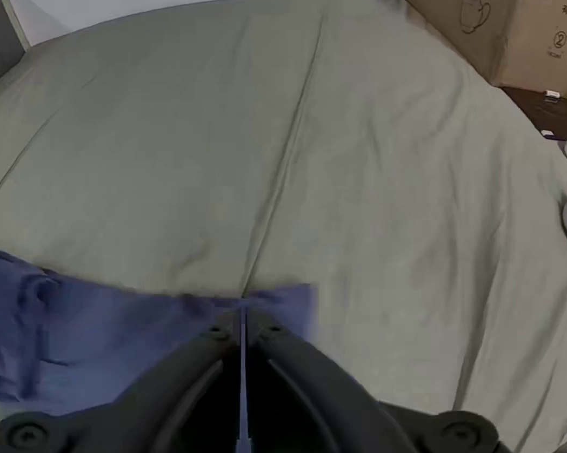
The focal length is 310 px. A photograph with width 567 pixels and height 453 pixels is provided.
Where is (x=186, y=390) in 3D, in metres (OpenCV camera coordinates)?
(-0.022, 0.041, 0.067)

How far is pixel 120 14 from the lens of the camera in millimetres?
817

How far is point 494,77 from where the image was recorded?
1.617 ft

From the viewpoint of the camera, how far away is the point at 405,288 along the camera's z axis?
0.285m

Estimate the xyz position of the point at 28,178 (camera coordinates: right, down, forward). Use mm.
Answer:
(-408, -66, 373)

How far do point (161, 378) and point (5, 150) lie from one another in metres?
0.642

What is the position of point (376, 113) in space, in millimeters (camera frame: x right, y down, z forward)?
(144, -164, 429)

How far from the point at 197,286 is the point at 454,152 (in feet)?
1.221

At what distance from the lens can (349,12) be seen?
693 millimetres

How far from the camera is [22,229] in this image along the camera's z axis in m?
0.318

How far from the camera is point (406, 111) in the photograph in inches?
17.04

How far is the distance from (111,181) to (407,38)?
694mm

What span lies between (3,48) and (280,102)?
116.1 cm

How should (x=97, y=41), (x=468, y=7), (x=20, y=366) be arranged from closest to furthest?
(x=20, y=366) → (x=468, y=7) → (x=97, y=41)

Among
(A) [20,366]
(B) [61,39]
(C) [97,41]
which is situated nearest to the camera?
(A) [20,366]

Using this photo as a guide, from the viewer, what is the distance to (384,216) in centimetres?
33.0

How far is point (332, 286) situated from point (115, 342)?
0.208 m

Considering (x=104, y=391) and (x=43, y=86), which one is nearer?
(x=104, y=391)

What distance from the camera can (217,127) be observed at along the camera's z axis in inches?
16.39

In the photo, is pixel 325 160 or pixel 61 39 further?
pixel 61 39

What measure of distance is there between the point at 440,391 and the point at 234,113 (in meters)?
0.433

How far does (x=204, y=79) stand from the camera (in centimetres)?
49.7

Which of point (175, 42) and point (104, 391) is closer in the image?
point (104, 391)
